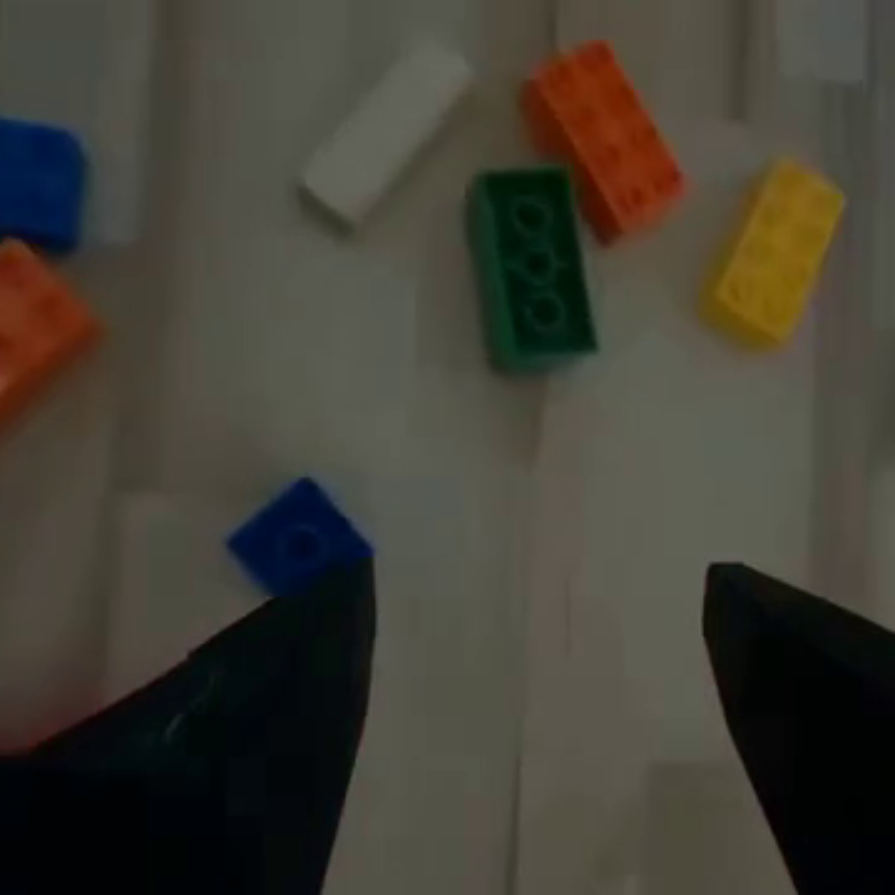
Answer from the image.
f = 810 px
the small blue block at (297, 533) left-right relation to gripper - left
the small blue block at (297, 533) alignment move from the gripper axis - 0.063 m left, then 0.052 m down
